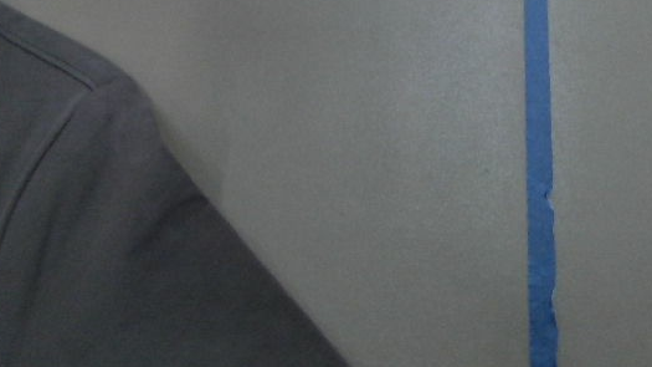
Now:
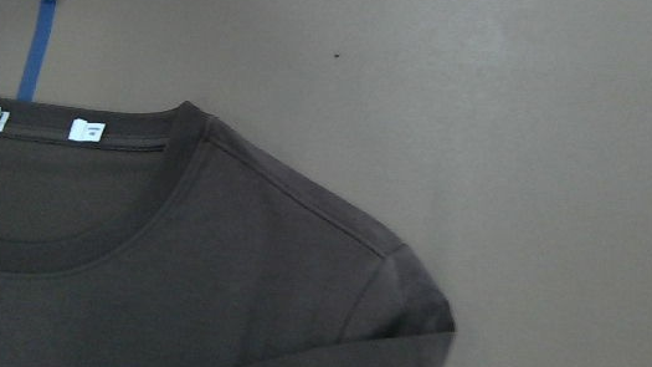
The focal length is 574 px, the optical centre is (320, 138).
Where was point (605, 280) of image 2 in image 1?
[409, 123]
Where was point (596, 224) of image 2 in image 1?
[403, 58]
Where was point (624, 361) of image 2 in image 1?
[427, 222]
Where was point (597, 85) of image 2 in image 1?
out of view
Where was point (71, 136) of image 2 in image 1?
out of view
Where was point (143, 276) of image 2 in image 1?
out of view
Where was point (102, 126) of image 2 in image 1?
out of view
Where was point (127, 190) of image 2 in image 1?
out of view
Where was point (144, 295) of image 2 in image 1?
out of view
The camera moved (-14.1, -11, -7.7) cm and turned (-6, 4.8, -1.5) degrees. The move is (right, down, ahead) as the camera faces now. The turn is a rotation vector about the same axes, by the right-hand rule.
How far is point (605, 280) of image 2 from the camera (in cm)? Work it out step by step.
Match in image 1: (409, 123)
Lens distortion: small
With the camera's turn undone = (409, 123) rotated by (6, -4.8, 1.5) degrees = (362, 65)
Disparity in x = 362 − 605 = -243 px
Pixels from centre = 362 − 320 = 42 px
Depth = (focal length × move right − pixels from centre × move ahead) / disparity = (574 × (-14.1) − 42 × (-7.7)) / (-243) = (-8093.4 − (-323.4)) / (-243) = -7770 / (-243) = 32.0 cm
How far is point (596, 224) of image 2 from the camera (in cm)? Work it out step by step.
Match in image 1: (403, 58)
Lens distortion: small
With the camera's turn undone = (403, 58) rotated by (6, -4.8, 1.5) degrees = (358, -2)
Disparity in x = 358 − 596 = -238 px
Pixels from centre = 358 − 320 = 38 px
Depth = (focal length × move right − pixels from centre × move ahead) / disparity = (574 × (-14.1) − 38 × (-7.7)) / (-238) = (-8093.4 − (-292.6)) / (-238) = -7800.8 / (-238) = 32.8 cm
